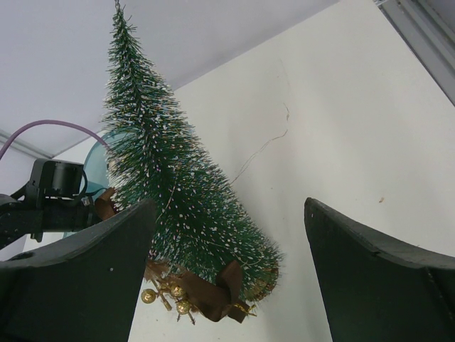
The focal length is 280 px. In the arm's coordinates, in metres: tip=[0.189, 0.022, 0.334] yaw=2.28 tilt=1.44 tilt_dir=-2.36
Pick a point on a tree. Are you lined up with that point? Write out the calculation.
Tree: pixel (206, 231)
Going straight down, the gripper lands at: (340, 286)
Gap right in the image ≈ -0.058 m
Gap up in the image ≈ 0.014 m
Image right, in the arm's axes = (cos(yaw), sin(yaw)) = (cos(2.28), sin(2.28)) = (-0.651, 0.759)
Image up, in the arm's axes = (-sin(yaw), cos(yaw)) = (-0.759, -0.651)
Move = gap right × image right + gap up × image up = -0.058 × (-0.651, 0.759) + 0.014 × (-0.759, -0.651) = (0.027, -0.053) m
Goal = tip + move = (0.189, 0.022) + (0.027, -0.053) = (0.216, -0.031) m
Length of the move = √(0.027² + (-0.053)²) = 0.059 m
Lined up (within 0.02 m)? 0.059 ≥ 0.02, so no
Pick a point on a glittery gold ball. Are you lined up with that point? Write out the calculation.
Glittery gold ball: pixel (178, 292)
Going straight down, the gripper lands at: (340, 286)
Gap right in the image ≈ -0.094 m
Gap up in the image ≈ -0.030 m
Image right, in the arm's axes = (cos(yaw), sin(yaw)) = (cos(2.28), sin(2.28)) = (-0.651, 0.759)
Image up, in the arm's axes = (-sin(yaw), cos(yaw)) = (-0.759, -0.651)
Move = gap right × image right + gap up × image up = -0.094 × (-0.651, 0.759) + (-0.030) × (-0.759, -0.651) = (0.084, -0.052) m
Goal = tip + move = (0.189, 0.022) + (0.084, -0.052) = (0.273, -0.030) m
Length of the move = √(0.084² + (-0.052)²) = 0.099 m
Lined up (within 0.02 m)? 0.099 ≥ 0.02, so no
